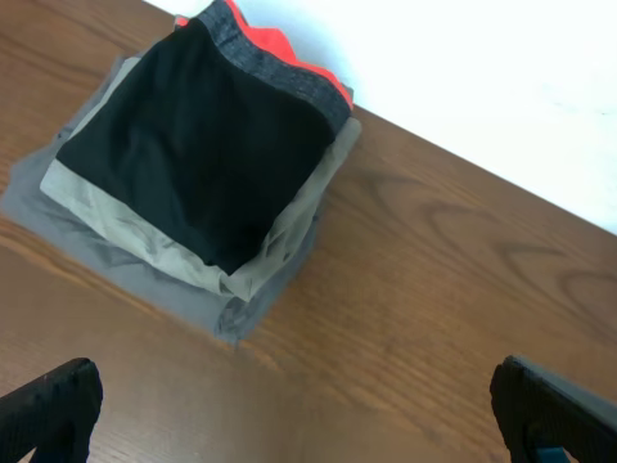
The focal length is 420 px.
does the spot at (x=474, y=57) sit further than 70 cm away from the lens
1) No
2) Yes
1

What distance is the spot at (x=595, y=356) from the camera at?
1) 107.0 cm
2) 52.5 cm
2

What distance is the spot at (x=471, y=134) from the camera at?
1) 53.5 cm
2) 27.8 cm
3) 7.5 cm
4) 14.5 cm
1

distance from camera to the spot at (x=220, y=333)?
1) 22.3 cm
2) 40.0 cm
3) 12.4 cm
2

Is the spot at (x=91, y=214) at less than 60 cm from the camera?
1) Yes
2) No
1

